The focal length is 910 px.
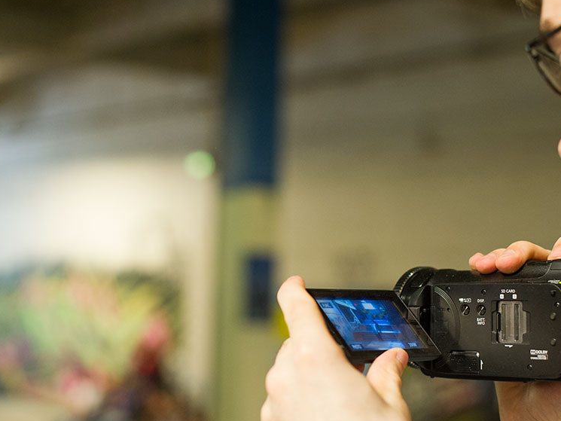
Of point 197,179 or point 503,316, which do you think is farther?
point 197,179

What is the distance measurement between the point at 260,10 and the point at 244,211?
104 cm

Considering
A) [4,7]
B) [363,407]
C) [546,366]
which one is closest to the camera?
[363,407]

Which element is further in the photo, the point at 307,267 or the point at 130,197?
the point at 130,197

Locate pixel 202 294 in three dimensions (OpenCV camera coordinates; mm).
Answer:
(-852, 918, 9823)

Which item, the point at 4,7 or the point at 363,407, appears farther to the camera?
the point at 4,7

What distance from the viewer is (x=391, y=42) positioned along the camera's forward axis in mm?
7698

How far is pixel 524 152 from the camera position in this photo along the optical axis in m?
7.05

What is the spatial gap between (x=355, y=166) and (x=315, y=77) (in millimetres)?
902

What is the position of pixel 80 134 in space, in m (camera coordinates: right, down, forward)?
(-2.41, -0.92, 10.79)

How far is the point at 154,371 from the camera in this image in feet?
26.9

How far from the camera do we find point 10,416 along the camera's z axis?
30.7ft

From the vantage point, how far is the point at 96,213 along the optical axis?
35.0 ft

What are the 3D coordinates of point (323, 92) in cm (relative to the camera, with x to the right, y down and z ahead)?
(40, -111, 856)

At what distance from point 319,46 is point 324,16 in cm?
30

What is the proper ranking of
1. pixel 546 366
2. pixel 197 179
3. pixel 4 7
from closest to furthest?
pixel 546 366
pixel 4 7
pixel 197 179

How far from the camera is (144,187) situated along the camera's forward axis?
10231 millimetres

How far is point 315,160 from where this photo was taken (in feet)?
28.5

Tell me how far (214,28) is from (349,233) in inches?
87.7

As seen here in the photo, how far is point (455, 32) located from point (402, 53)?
20.5 inches

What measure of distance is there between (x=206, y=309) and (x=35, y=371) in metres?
2.26

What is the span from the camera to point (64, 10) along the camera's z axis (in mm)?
7994

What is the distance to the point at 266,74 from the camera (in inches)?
183
